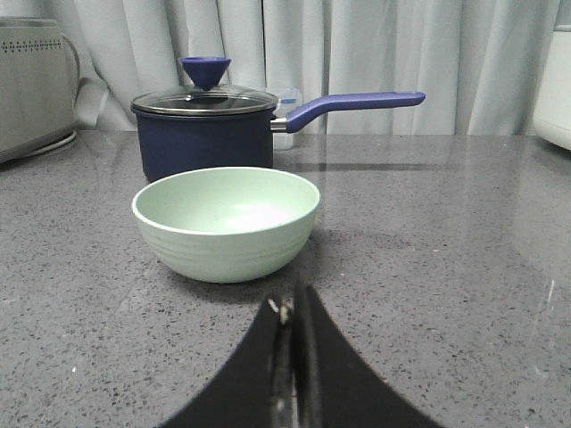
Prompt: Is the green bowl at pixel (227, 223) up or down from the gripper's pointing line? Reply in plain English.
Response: Shift down.

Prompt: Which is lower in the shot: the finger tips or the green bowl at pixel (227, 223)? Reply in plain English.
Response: In the shot, the finger tips appear lower than the green bowl at pixel (227, 223).

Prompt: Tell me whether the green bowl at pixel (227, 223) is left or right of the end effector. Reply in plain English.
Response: Left, I think.

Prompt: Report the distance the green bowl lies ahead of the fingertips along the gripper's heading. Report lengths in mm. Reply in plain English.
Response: Approximately 252 millimeters.

